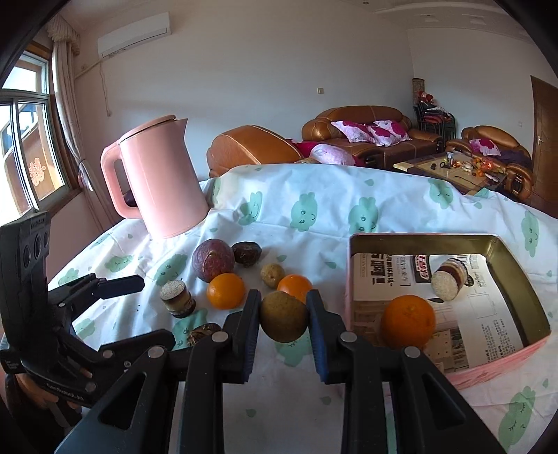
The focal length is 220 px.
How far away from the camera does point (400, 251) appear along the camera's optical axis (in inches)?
8.32

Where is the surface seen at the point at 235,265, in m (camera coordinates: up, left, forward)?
(-0.032, 0.058, 0.267)

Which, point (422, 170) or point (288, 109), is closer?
point (422, 170)

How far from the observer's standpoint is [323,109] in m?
2.445

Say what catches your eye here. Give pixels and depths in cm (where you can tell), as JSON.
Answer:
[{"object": "round olive-brown fruit", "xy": [284, 316], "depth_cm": 10.2}, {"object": "table", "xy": [314, 217], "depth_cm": 31.7}, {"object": "open pink rectangular tin box", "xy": [525, 290]}]

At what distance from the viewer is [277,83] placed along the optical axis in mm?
2044

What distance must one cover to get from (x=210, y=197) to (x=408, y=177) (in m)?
0.380

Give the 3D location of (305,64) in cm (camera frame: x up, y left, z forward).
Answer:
(224.0, -30.3, 203.3)

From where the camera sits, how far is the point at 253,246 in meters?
0.267

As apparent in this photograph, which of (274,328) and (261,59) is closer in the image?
(274,328)

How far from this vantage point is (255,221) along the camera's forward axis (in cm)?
35.6

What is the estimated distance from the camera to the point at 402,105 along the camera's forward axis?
2895 mm

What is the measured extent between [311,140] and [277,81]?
864 mm

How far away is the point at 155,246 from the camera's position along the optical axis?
35.2cm

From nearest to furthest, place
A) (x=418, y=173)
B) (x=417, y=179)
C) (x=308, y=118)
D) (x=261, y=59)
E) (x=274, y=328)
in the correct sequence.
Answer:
(x=274, y=328) < (x=417, y=179) < (x=418, y=173) < (x=261, y=59) < (x=308, y=118)

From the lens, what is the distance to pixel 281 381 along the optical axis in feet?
0.464

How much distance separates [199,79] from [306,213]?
2.326 metres

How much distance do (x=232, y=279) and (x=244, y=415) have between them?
131mm
